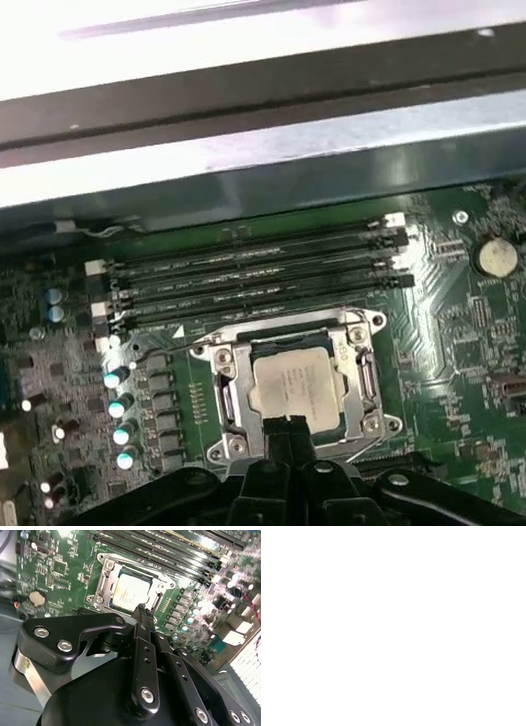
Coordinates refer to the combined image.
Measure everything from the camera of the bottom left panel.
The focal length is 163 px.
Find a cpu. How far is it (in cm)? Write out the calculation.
Location: (129, 591)
Edge pixels: (124, 608), (135, 577)
Apparent size = √((135 - 124)² + (608 - 577)²) = 33 px
Physical size ≈ 4.3 cm
Depth = focal length · physical size / apparent size = 163 · 4.3 / 33 = 21.2 cm
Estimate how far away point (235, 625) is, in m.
0.211
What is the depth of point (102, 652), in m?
0.108
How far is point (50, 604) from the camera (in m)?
0.223
